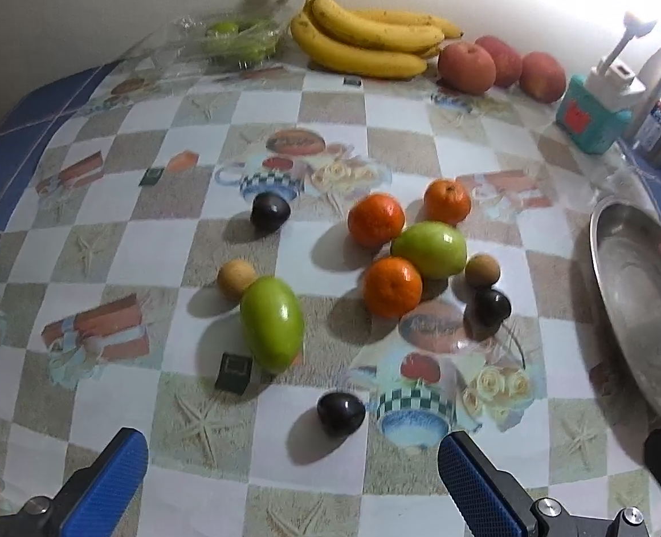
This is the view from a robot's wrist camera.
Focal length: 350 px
Operator: How far does the camera sit from the spot at <331, 431>? In centimetres, please. Answer in JSON.
Robot: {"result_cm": 17.2}
Operator: i need the depth for the spot at <395, 179>
In centimetres, please. Answer in JSON.
Robot: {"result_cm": 29.9}
Operator: Please report the distance between the lens and the spot at <100, 309>. In centimetres, please. Answer in JSON.
Robot: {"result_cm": 21.0}
Operator: Can you tell how far the spot at <346, 405> is from the camera? In centimetres, please. Answer in JSON.
Robot: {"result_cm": 17.3}
Operator: The spot at <530, 305> and the spot at <301, 518>: which is further from the camera? Answer in JSON.
Robot: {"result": "spot at <530, 305>"}
Operator: What depth does the camera see the spot at <556, 237> at? In centimetres, please. Answer in JSON.
Robot: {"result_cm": 28.9}
Operator: I'm wondering how far the spot at <530, 305> is from the spot at <346, 405>. In centimetres, please. Answer in JSON.
Robot: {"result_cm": 17.3}
